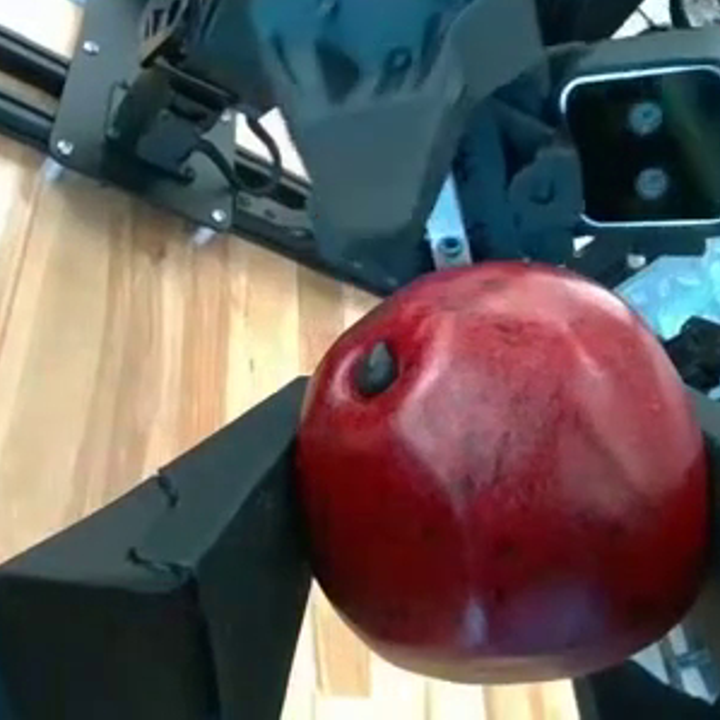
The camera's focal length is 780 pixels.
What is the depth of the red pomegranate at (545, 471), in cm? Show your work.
Physical size ≈ 4.5 cm
Opposite edges: (297, 471), (709, 471)
Size in pixels = 709 − 297 = 412 px
Depth = focal length × physical size ÷ size in pixels = 780 × 4.5 ÷ 412 = 8.5 cm
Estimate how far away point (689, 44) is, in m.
0.196
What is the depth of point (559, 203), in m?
0.210
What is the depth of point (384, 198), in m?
0.131
